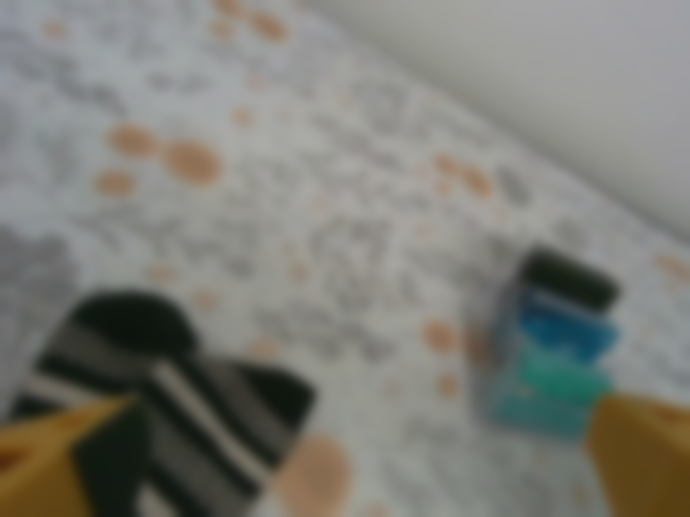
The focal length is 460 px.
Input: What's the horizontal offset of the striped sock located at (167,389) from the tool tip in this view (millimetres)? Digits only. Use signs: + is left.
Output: +97
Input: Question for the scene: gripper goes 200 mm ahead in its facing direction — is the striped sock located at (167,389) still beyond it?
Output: Nope.
